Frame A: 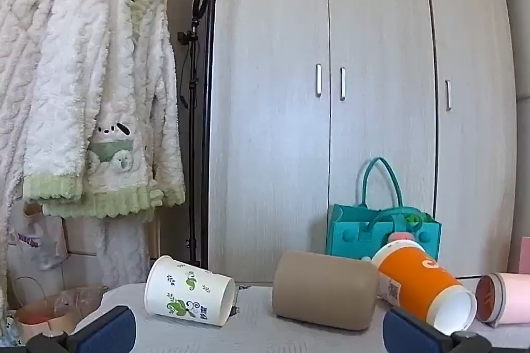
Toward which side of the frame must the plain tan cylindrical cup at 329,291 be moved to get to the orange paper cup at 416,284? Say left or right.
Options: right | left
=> right
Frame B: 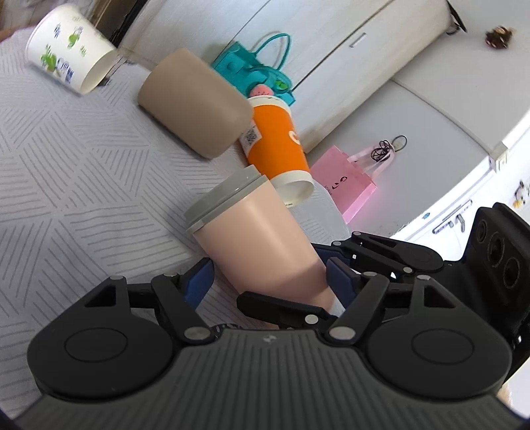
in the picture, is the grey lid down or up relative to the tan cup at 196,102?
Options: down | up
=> down
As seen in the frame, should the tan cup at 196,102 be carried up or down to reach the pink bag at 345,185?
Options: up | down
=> down
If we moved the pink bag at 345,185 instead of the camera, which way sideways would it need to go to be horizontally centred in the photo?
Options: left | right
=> left
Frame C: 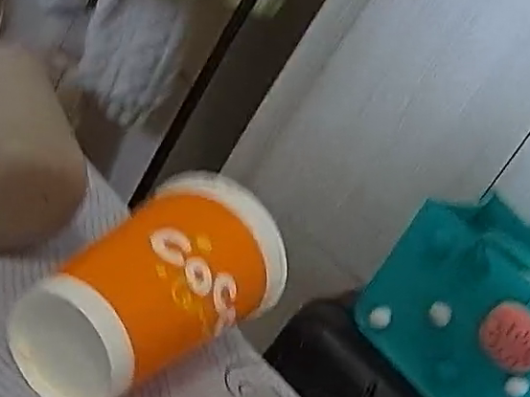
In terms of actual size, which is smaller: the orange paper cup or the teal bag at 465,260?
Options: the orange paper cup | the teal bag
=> the orange paper cup
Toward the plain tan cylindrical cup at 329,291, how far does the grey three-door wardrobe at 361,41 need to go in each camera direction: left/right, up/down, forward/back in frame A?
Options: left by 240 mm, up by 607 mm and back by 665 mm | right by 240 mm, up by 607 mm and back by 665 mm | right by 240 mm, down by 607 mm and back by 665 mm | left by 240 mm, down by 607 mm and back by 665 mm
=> left by 240 mm, down by 607 mm and back by 665 mm
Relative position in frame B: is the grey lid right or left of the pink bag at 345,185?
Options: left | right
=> left
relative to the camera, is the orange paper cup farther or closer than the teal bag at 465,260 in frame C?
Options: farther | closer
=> closer
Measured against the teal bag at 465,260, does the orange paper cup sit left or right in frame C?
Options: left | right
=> left
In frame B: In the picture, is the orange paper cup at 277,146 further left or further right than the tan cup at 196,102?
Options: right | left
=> right
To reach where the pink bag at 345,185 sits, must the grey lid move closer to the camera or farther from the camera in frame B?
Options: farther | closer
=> farther
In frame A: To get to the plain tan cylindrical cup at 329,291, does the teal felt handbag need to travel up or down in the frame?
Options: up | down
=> down
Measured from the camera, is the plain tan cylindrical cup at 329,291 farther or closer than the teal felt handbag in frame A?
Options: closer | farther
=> closer
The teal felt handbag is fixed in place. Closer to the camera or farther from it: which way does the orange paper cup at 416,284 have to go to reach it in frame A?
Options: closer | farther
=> farther
